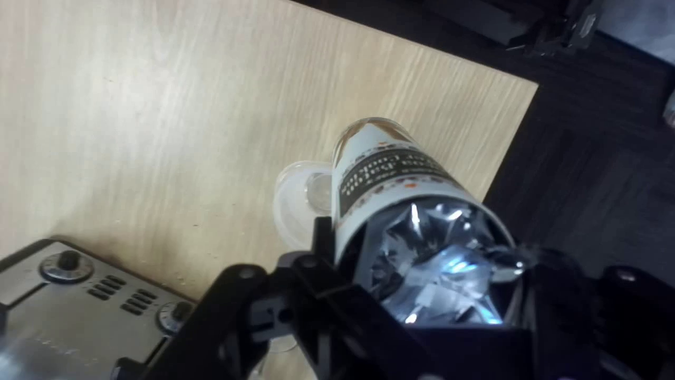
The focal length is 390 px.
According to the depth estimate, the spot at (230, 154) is 17.1 in from the camera.
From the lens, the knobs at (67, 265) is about 17.2 in away.
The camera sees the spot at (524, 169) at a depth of 45.1 in.
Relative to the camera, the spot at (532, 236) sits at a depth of 47.6 in.
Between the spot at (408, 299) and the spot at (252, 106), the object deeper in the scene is the spot at (252, 106).
